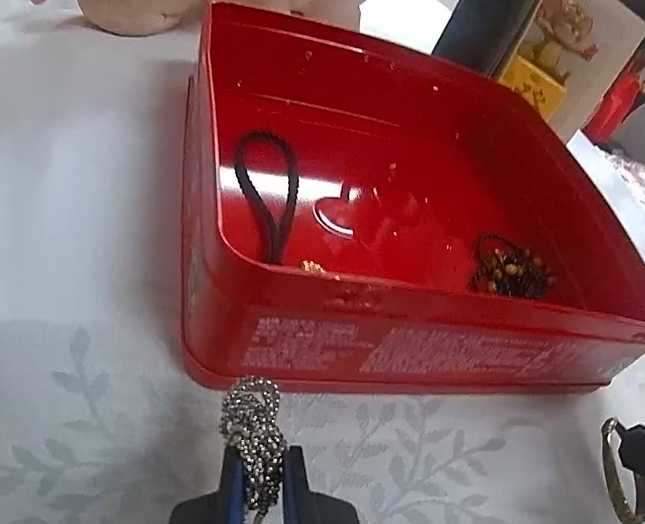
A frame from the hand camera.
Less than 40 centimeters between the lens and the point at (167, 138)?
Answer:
yes
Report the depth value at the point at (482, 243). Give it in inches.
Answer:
The depth is 11.7 inches.
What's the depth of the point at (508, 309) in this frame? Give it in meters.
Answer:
Estimated at 0.156 meters.
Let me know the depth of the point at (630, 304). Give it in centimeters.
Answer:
The camera is 24.3 centimeters from the point at (630, 304).
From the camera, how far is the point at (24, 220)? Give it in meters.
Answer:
Maybe 0.184 meters.
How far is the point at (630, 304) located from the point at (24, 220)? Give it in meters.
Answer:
It's about 0.328 meters.
